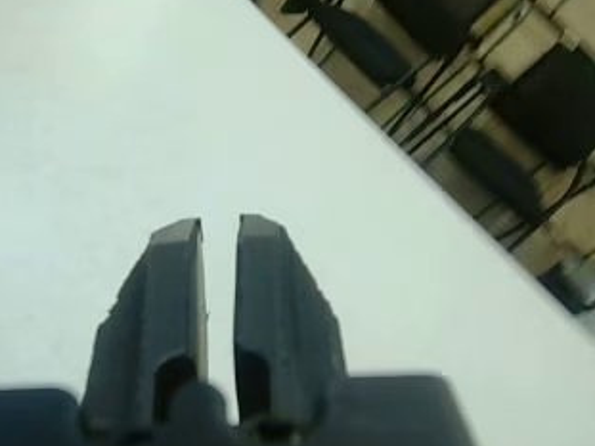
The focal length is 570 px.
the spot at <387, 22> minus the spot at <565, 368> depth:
2265 millimeters.
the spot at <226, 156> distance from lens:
393 millimeters.
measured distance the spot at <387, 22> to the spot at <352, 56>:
560 millimeters.
